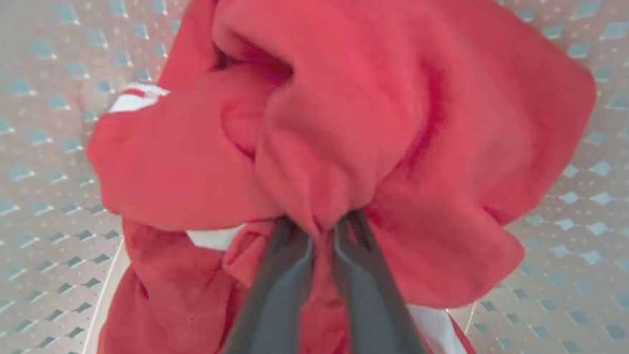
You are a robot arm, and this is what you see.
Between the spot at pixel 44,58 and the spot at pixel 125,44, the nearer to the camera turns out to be the spot at pixel 44,58.
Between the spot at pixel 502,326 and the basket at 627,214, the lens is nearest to the basket at 627,214.
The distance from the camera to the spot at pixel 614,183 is twelve centimetres.
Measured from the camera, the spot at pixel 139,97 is fifteen centimetres away.
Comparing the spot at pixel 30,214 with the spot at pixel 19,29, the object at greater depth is the spot at pixel 30,214.
